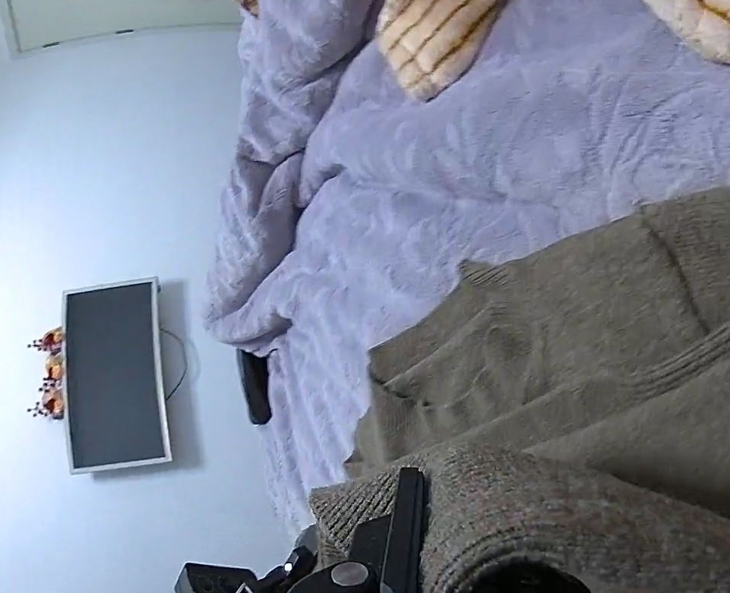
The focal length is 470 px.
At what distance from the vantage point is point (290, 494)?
2.597ft

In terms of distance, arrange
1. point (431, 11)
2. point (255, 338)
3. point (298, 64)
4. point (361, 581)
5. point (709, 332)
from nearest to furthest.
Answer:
point (361, 581)
point (709, 332)
point (431, 11)
point (298, 64)
point (255, 338)

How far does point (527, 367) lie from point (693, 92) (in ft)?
0.434

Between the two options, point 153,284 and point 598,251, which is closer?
point 598,251

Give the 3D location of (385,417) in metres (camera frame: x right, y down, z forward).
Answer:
(0.013, 0.082, 0.312)

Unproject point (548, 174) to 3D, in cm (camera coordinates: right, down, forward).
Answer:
(6.7, -4.8, 16.3)

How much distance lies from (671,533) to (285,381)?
716 millimetres

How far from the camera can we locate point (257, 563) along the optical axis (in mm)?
1556

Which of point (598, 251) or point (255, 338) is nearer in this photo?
point (598, 251)

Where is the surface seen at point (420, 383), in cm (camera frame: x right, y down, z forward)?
(3.4, 5.3, 28.1)

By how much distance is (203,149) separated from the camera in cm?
213.3

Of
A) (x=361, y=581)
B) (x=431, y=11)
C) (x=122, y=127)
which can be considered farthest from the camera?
(x=122, y=127)

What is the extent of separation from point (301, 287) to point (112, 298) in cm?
152.9

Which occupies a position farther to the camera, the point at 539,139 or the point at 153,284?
the point at 153,284

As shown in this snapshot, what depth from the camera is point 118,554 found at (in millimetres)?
1401

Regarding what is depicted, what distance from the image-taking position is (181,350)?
1.786 metres

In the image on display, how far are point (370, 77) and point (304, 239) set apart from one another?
0.823 feet

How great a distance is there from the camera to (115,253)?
72.01 inches

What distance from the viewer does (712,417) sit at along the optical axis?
9.8 cm

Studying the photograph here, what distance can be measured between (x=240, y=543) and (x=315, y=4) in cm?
175.2

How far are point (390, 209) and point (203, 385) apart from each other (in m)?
1.637

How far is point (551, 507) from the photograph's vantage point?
0.079 metres

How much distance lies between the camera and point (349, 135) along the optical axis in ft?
1.140
